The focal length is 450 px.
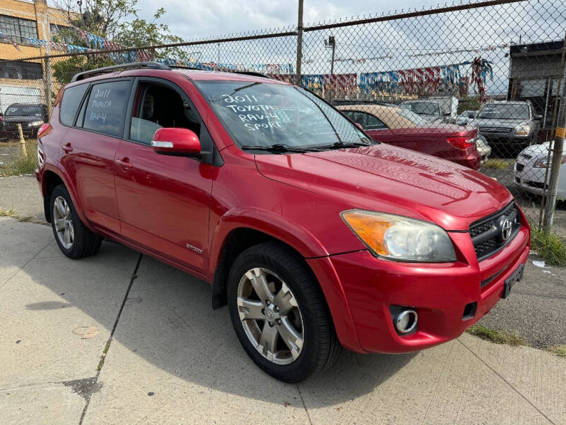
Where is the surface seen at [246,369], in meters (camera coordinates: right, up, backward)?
(-0.21, -0.93, -2.66)

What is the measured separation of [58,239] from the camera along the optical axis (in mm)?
4553

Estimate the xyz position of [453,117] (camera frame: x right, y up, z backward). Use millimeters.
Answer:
(4151, 2318, -10931)

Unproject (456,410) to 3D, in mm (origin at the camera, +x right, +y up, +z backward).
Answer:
(891, -1015, -2310)

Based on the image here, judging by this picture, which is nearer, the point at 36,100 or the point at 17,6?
the point at 36,100

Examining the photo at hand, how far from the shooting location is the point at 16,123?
15444mm

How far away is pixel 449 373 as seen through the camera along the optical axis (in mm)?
2630

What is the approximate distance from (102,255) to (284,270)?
2945 millimetres

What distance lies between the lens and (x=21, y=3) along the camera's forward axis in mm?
36126

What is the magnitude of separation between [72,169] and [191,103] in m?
1.64

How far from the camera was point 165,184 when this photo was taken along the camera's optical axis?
3013 millimetres

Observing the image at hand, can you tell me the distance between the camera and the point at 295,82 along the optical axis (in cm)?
625

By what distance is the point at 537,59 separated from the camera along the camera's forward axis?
26.5 ft

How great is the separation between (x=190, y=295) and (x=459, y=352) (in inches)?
80.9

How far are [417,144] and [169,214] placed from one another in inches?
171

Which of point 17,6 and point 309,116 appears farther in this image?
point 17,6

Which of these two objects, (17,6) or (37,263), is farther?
(17,6)

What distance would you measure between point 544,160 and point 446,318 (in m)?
5.30

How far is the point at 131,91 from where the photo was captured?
354 cm

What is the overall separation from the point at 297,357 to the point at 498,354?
134 centimetres

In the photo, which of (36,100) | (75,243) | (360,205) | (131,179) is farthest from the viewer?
(36,100)

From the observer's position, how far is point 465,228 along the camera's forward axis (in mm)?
2184

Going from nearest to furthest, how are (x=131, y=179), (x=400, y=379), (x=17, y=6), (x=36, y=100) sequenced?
(x=400, y=379)
(x=131, y=179)
(x=36, y=100)
(x=17, y=6)
